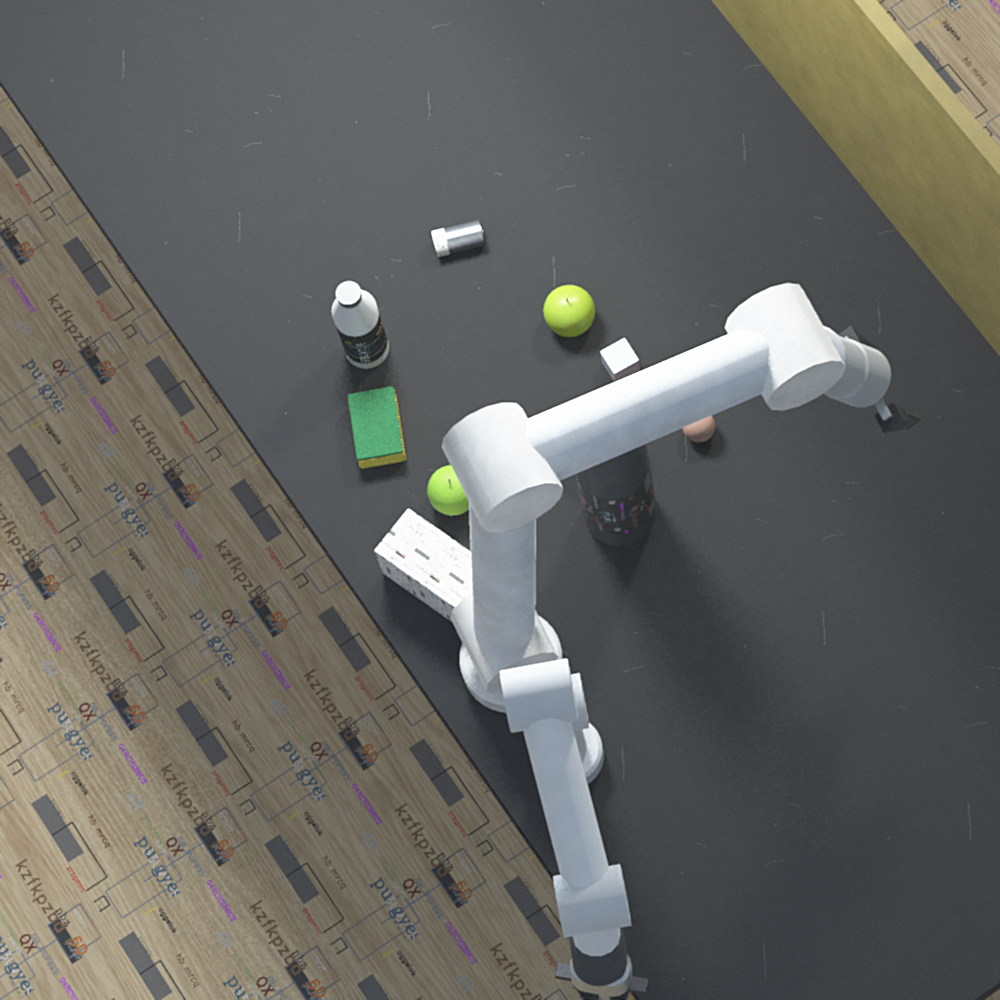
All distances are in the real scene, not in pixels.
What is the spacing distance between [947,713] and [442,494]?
65.7 cm

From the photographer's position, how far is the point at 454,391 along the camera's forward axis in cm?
414.4

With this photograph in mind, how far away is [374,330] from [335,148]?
0.318m

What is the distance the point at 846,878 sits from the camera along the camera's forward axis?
3.872 metres

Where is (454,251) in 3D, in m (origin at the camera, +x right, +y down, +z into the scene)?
(-0.057, -0.311, 4.194)

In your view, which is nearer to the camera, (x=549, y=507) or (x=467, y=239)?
(x=549, y=507)

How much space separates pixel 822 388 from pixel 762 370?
3.43 inches

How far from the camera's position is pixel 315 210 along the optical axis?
4.254 meters

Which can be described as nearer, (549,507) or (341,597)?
(549,507)

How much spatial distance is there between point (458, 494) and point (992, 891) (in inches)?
31.10

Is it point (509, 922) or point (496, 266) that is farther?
point (509, 922)

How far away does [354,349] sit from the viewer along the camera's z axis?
411.5 centimetres

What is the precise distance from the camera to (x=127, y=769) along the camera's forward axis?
192.91 inches

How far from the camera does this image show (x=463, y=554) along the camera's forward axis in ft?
13.056

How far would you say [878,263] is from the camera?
414.8 centimetres

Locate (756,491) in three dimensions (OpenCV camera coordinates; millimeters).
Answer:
(311, -10, 4056)

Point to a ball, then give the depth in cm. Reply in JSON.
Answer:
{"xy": [700, 430], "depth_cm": 405.4}

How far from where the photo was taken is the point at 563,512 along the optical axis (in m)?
4.071

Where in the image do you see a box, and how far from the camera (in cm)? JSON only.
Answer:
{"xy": [426, 563], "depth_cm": 398.0}
